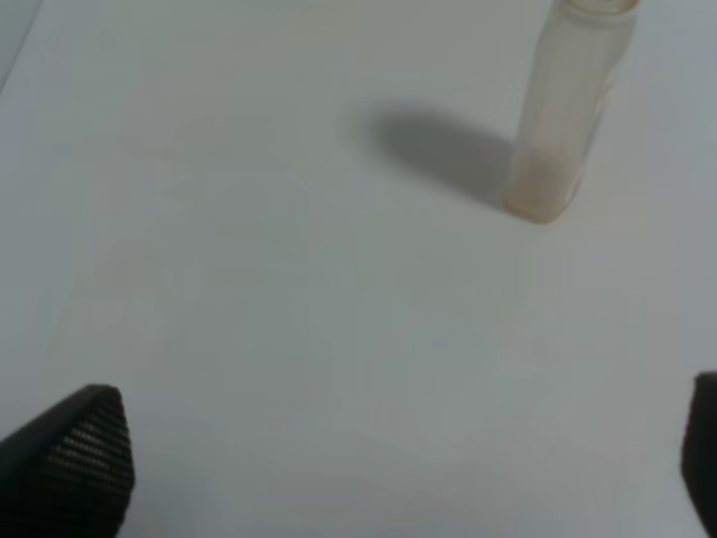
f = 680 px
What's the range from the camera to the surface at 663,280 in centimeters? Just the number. 37.0
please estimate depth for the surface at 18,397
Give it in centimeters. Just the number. 33.2
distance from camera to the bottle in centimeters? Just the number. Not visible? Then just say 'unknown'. 34.0
